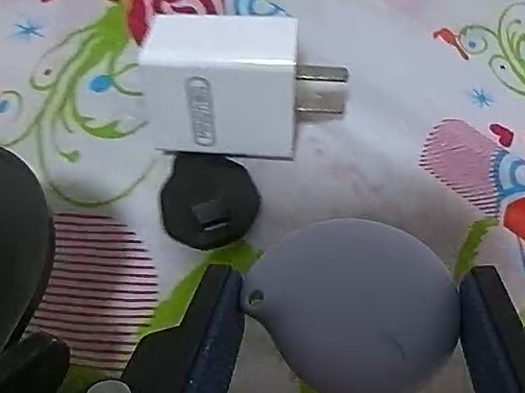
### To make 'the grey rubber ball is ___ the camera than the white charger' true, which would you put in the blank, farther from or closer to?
closer to

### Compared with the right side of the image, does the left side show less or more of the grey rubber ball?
less

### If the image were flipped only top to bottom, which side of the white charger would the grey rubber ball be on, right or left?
right

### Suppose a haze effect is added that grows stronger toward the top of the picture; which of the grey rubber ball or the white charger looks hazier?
the white charger

